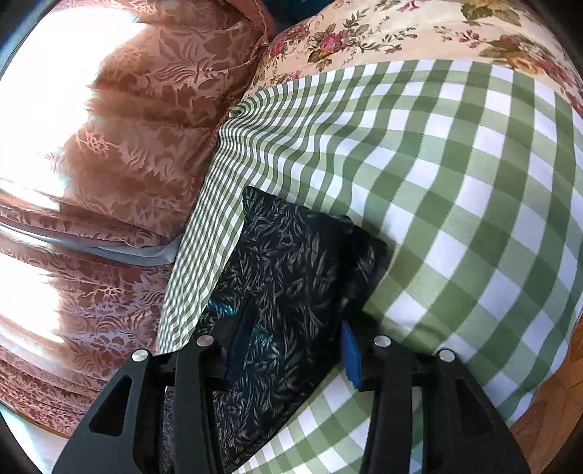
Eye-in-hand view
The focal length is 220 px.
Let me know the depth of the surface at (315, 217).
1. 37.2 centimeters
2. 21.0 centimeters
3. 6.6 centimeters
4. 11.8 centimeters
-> 4. 11.8 centimeters
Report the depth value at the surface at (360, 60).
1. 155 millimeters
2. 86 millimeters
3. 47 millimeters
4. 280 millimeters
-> 1. 155 millimeters
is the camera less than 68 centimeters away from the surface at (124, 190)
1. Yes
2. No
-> 1. Yes
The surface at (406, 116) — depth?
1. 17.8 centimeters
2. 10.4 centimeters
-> 2. 10.4 centimeters
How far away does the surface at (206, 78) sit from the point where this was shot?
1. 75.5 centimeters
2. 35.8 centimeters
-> 2. 35.8 centimeters
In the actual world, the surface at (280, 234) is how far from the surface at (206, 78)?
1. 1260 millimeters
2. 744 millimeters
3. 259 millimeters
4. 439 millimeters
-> 4. 439 millimeters
